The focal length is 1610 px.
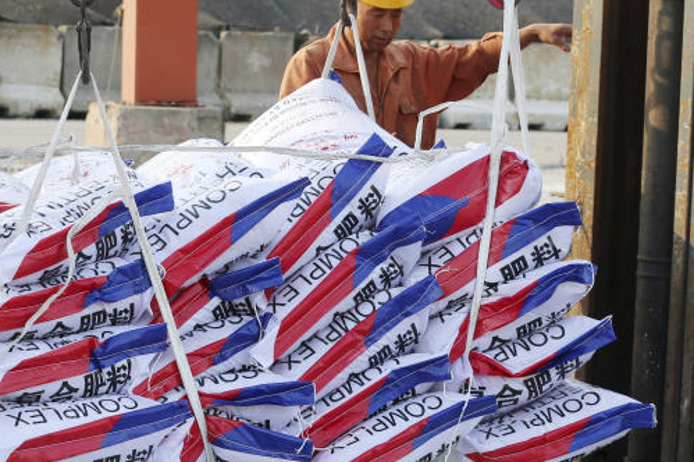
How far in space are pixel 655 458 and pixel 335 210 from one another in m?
1.32

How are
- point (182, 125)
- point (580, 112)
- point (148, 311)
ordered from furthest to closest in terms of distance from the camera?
1. point (182, 125)
2. point (580, 112)
3. point (148, 311)

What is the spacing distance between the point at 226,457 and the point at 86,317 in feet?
1.62

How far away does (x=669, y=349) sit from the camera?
473cm

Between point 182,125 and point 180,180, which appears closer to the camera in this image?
point 180,180

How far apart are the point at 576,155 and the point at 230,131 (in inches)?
525

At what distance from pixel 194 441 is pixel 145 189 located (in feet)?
2.09

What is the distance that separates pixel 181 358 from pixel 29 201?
1.79 ft

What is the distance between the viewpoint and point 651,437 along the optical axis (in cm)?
480

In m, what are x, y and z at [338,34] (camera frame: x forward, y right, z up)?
(4.97, -0.03, 0.61)

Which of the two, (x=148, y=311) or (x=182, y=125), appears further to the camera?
(x=182, y=125)

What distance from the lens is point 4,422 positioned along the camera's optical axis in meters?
3.78

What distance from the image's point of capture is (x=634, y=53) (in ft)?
16.5

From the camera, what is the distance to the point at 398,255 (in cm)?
430

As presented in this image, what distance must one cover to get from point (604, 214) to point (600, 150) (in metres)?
0.21

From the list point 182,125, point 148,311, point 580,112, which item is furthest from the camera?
point 182,125

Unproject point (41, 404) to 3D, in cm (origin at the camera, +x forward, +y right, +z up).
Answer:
(385, -74, -42)

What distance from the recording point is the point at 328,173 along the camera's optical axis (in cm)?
425

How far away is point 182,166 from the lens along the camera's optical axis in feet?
14.3

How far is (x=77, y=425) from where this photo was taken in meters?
3.80

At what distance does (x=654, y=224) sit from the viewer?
188 inches

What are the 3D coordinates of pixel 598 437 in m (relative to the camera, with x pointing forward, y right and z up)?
(4.39, 0.68, -0.55)
